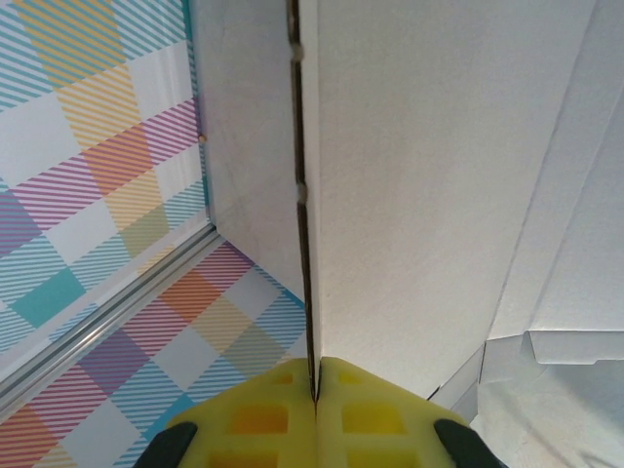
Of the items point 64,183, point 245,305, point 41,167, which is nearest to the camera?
point 41,167

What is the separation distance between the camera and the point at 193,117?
1.935ft

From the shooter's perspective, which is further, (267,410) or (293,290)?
(293,290)

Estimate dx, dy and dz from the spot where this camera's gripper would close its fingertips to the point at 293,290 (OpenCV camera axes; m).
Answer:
(-0.027, 0.067, 0.627)

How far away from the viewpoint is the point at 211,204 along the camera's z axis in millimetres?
746

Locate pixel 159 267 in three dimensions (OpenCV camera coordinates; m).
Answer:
(-0.295, 0.064, 0.762)

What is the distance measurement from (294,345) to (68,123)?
520 millimetres

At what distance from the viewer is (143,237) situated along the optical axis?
26.56 inches

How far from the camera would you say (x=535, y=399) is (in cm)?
46.4

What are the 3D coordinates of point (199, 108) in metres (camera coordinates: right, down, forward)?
(-0.164, -0.193, 0.580)

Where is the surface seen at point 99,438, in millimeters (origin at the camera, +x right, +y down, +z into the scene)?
(-333, 325, 608)

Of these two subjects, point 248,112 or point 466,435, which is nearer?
point 466,435

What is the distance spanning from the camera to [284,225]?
1.969ft

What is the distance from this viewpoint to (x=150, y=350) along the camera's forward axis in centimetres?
69.5

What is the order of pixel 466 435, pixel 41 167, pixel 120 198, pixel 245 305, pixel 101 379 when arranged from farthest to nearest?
pixel 245 305
pixel 101 379
pixel 120 198
pixel 41 167
pixel 466 435

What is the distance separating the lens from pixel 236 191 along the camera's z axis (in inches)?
24.94

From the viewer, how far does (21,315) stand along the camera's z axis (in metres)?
0.56

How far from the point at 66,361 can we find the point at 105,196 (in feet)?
1.05

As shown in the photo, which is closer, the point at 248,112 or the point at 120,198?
the point at 248,112

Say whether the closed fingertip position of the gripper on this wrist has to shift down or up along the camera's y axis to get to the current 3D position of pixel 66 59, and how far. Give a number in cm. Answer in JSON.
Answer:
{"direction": "up", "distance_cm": 21.7}

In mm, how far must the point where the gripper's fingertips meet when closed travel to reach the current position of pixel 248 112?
445

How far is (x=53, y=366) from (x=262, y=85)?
0.58m

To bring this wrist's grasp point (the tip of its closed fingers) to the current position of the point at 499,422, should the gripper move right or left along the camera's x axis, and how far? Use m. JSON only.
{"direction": "right", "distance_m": 0.275}

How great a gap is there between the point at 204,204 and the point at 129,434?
0.42 m

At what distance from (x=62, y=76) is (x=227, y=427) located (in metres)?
0.46

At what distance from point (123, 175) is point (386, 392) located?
56.6 centimetres

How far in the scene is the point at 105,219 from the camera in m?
0.58
